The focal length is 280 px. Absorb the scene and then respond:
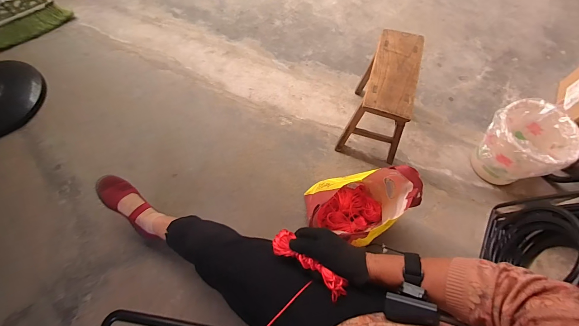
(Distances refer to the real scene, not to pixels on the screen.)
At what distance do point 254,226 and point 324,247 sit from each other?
52.9 cm

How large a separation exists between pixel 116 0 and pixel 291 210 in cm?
147.4

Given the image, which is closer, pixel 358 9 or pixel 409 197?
pixel 409 197

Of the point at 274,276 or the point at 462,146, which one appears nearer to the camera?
the point at 274,276

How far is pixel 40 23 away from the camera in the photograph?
1.367 m

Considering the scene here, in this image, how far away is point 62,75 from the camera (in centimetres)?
136.2

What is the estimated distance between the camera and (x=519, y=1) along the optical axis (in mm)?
1356

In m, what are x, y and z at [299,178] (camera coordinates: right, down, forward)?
(0.037, 0.058, 1.052)

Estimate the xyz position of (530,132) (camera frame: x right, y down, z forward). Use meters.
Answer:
(0.830, -0.103, 0.955)

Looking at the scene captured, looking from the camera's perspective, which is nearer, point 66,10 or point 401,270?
point 401,270

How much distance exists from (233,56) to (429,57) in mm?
898

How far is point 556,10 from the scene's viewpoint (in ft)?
4.341

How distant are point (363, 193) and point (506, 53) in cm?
99.1

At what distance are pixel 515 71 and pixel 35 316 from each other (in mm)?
2007

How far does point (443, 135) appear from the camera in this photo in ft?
3.609

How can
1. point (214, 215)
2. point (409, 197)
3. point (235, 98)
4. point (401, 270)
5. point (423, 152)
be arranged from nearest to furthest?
1. point (401, 270)
2. point (409, 197)
3. point (214, 215)
4. point (423, 152)
5. point (235, 98)

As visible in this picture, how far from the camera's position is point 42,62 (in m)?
1.372

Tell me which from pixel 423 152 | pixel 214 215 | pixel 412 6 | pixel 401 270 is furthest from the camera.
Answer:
pixel 412 6

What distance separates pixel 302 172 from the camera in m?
1.063

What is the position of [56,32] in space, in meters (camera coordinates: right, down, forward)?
(-1.146, -0.641, 1.413)

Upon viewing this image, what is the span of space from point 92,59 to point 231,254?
4.310ft

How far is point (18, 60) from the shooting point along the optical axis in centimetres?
133.4

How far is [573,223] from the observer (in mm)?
679
